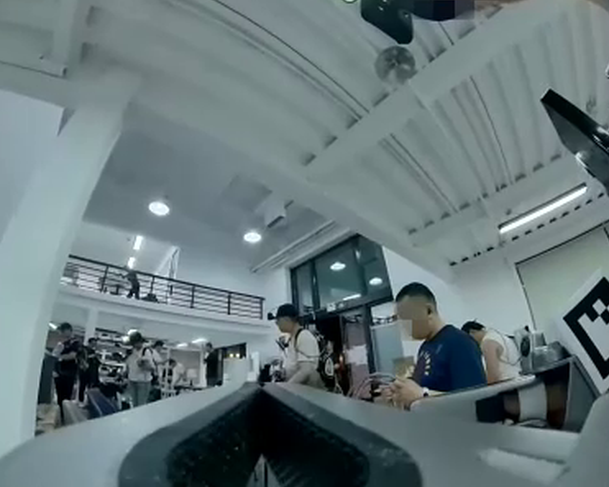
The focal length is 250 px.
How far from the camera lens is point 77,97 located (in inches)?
36.53

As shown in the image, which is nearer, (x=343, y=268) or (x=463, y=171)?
(x=463, y=171)

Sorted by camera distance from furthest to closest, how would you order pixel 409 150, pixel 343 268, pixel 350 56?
1. pixel 343 268
2. pixel 409 150
3. pixel 350 56

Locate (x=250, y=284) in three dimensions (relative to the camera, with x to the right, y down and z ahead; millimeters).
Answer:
(-1742, 1338, 7841)

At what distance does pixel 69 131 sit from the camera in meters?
0.75

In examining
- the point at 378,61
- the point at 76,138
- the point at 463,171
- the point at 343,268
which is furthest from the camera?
the point at 343,268

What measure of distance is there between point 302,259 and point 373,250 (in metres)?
2.30

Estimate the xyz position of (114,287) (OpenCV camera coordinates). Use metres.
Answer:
(-4.772, 1.091, 5.039)

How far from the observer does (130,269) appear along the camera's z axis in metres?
5.42

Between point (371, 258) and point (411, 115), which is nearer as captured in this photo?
point (411, 115)

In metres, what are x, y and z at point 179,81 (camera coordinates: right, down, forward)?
(-0.738, -1.051, 1.291)

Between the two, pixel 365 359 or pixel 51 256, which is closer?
pixel 51 256

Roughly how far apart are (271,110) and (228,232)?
5612 millimetres

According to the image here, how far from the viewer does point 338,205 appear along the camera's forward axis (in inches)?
87.47

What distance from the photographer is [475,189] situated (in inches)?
99.15

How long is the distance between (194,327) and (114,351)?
7.148 feet

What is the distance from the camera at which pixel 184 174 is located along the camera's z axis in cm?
497.1

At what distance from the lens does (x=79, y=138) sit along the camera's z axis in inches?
30.49

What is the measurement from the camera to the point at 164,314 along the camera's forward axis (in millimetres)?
5450

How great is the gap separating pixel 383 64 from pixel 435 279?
439.7cm

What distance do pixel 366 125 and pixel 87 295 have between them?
20.928 ft

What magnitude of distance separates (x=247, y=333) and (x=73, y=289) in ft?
15.95

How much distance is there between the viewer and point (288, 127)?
173.5 centimetres
